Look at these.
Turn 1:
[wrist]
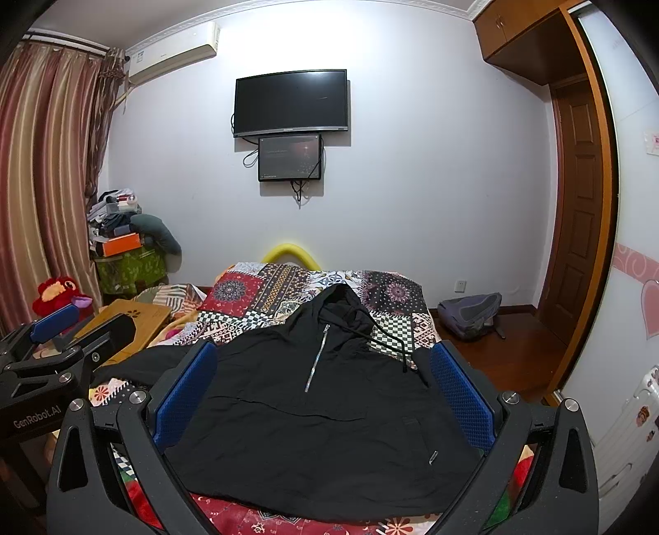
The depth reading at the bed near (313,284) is 0.88 meters.
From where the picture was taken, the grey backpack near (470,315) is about 1.39 meters away.
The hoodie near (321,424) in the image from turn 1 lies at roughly 0.36 meters from the camera.
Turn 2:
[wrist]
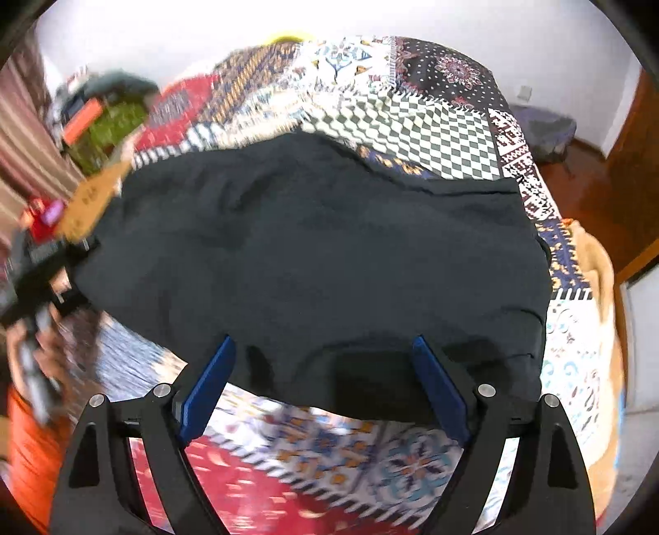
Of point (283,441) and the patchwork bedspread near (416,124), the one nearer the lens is point (283,441).
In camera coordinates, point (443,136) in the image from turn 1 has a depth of 1.35 meters.
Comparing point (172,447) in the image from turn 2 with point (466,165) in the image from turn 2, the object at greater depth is point (466,165) in the image from turn 2.
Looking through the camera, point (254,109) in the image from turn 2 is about 0.35 meters away.
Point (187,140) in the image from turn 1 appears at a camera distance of 1.46 meters.
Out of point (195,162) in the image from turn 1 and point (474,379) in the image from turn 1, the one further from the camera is point (195,162) in the image from turn 1.
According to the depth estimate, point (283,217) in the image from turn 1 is 1.61 meters from the camera.
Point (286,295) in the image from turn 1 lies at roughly 0.85 meters from the camera.
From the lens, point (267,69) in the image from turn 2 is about 0.39 meters away.
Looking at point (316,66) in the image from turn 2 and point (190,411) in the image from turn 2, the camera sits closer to point (190,411) in the image from turn 2.
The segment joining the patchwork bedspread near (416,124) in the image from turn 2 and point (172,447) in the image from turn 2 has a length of 0.41 meters.
